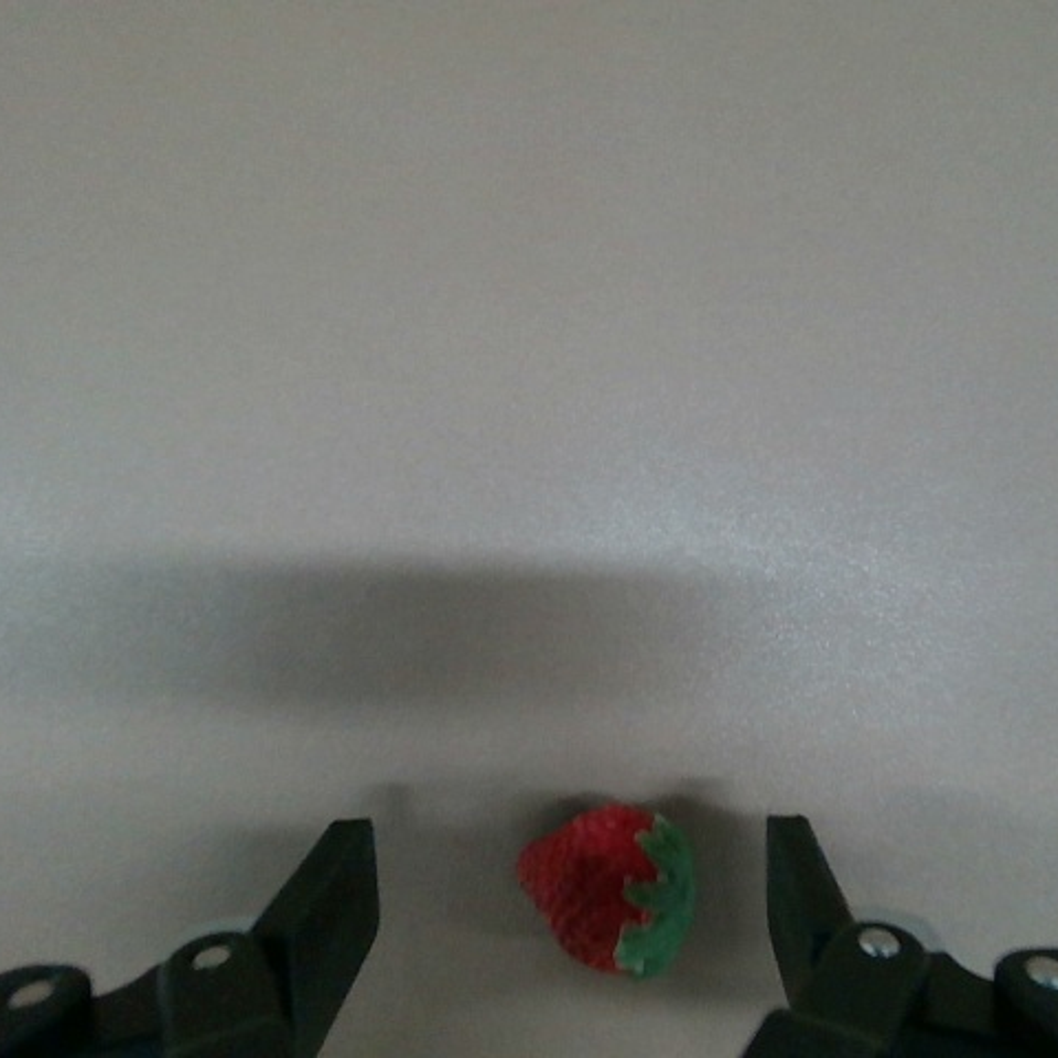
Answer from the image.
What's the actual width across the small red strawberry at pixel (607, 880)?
1.2 in.
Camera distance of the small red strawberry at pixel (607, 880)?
6.7 in.
